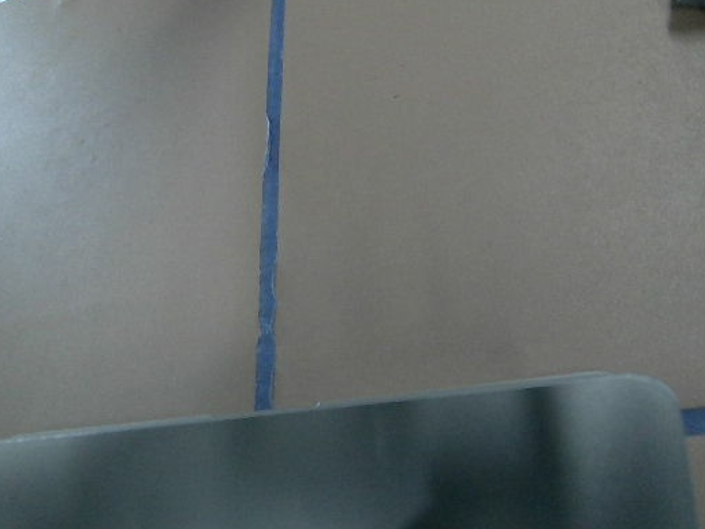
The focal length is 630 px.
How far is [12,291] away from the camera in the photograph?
1.296 feet

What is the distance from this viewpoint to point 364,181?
1.106 ft

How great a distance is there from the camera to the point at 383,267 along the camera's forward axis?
31.1cm

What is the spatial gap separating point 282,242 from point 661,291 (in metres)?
0.183

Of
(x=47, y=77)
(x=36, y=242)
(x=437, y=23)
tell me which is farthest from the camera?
(x=47, y=77)

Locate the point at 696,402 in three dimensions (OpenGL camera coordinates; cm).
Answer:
(12.9, -5.2, -24.0)

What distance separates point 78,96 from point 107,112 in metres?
0.038

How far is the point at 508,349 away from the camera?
0.894 feet

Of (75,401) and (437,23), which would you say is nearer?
(75,401)

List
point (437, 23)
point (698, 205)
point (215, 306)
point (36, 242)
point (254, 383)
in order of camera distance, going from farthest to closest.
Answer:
point (36, 242), point (437, 23), point (215, 306), point (254, 383), point (698, 205)

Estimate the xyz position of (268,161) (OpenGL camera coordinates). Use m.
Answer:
(-0.049, 0.059, -0.367)

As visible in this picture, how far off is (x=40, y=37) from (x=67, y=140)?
130 millimetres

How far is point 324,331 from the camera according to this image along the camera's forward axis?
0.307 meters

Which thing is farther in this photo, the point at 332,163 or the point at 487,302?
the point at 332,163

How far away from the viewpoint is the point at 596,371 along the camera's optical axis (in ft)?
0.837

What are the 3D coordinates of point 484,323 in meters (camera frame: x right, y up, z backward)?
(0.058, -0.026, -0.282)

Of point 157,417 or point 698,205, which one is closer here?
point 698,205

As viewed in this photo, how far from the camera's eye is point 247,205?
1.174ft

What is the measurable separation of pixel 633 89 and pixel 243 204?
0.681ft

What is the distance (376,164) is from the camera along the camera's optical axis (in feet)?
1.113

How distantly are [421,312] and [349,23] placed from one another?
198 mm

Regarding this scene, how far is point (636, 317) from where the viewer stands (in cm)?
26.1

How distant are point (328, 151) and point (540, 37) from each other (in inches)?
4.94
